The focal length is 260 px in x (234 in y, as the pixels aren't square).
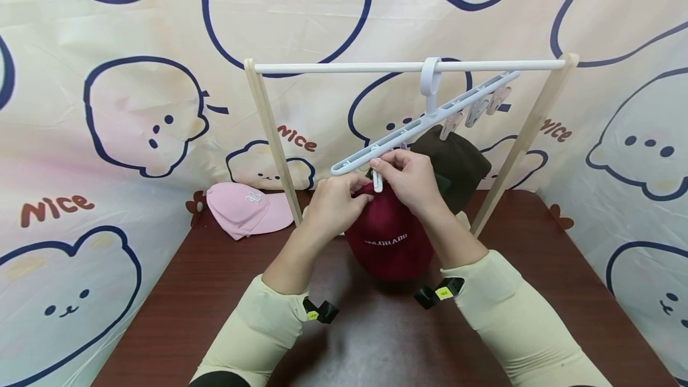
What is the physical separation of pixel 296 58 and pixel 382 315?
57.9 cm

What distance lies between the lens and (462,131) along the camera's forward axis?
1.960ft

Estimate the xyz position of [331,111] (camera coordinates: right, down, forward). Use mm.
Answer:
(-41, -196, 545)

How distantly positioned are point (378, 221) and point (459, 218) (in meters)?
0.359

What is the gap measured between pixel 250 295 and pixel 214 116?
45.9 centimetres

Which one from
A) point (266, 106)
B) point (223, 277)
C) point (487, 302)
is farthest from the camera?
point (223, 277)

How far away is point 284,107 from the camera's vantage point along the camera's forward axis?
55.0 cm

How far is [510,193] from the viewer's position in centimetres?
78.7

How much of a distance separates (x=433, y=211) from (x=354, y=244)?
0.694ft

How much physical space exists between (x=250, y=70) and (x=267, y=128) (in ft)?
0.306

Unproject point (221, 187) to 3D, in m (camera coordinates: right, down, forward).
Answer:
(-0.326, -0.020, 0.650)

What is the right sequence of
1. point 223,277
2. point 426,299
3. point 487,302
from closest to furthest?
point 487,302, point 426,299, point 223,277

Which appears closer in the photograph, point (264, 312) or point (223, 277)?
point (264, 312)

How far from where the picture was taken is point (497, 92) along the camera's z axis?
0.461 m

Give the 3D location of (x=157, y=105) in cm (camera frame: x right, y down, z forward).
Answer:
(-38.7, -19.8, 51.4)

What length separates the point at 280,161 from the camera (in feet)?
1.560

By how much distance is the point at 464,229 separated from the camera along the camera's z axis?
33.4cm

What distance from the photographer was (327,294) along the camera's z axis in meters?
0.551

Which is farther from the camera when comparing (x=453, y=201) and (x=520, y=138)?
(x=453, y=201)

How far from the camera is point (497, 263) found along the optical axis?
1.026 feet

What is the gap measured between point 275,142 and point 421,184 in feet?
0.856

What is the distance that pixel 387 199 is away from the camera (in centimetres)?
40.8

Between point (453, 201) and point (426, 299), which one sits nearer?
point (426, 299)
